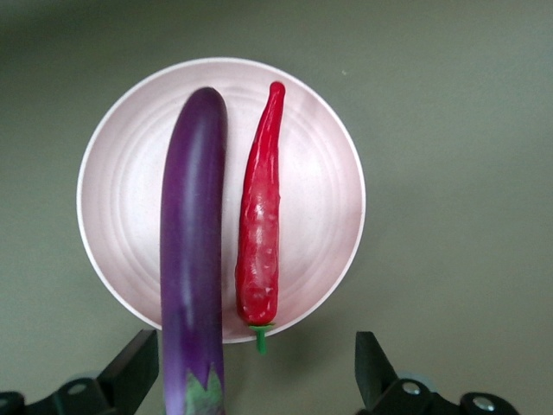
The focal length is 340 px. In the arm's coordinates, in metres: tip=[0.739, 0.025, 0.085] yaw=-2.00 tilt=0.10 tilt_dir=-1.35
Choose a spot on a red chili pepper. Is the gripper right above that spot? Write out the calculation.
Red chili pepper: pixel (257, 233)
Spot straight below the gripper: (256, 303)
Offset right in the picture ~ 0.002 m
Offset up in the picture ~ 0.046 m
Picture right, in the arm's axes = (cos(yaw), sin(yaw)) = (cos(-2.00), sin(-2.00)) = (-0.416, -0.909)
Picture up, in the arm's axes = (-sin(yaw), cos(yaw)) = (0.909, -0.416)
Move = offset right * picture right + offset up * picture up = 0.002 * (-0.416, -0.909) + 0.046 * (0.909, -0.416) = (0.041, -0.021) m
New position = tip + move = (0.739, 0.025) + (0.041, -0.021) = (0.780, 0.004) m
Length of the move = sqrt(0.041**2 + (-0.021)**2) = 0.046 m
Lined up (within 0.02 m)? 0.046 >= 0.02, so no
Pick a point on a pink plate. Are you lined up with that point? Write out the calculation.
Pink plate: pixel (122, 168)
Spot straight below the gripper: (256, 303)
Offset right in the picture ~ -0.092 m
Offset up in the picture ~ 0.092 m
Picture right, in the arm's axes = (cos(yaw), sin(yaw)) = (cos(-2.00), sin(-2.00)) = (-0.416, -0.909)
Picture up, in the arm's axes = (-sin(yaw), cos(yaw)) = (0.909, -0.416)
Move = offset right * picture right + offset up * picture up = -0.092 * (-0.416, -0.909) + 0.092 * (0.909, -0.416) = (0.122, 0.045) m
New position = tip + move = (0.739, 0.025) + (0.122, 0.045) = (0.861, 0.070) m
Length of the move = sqrt(0.122**2 + 0.045**2) = 0.130 m
Lined up (within 0.02 m)? 0.130 >= 0.02, so no
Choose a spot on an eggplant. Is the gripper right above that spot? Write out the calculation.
Eggplant: pixel (194, 162)
Spot straight below the gripper: (256, 303)
Offset right in the picture ~ -0.034 m
Offset up in the picture ~ 0.091 m
Picture right, in the arm's axes = (cos(yaw), sin(yaw)) = (cos(-2.00), sin(-2.00)) = (-0.416, -0.909)
Picture up, in the arm's axes = (-sin(yaw), cos(yaw)) = (0.909, -0.416)
Move = offset right * picture right + offset up * picture up = -0.034 * (-0.416, -0.909) + 0.091 * (0.909, -0.416) = (0.097, -0.007) m
New position = tip + move = (0.739, 0.025) + (0.097, -0.007) = (0.836, 0.018) m
Length of the move = sqrt(0.097**2 + (-0.007)**2) = 0.097 m
Lined up (within 0.02 m)? 0.097 >= 0.02, so no
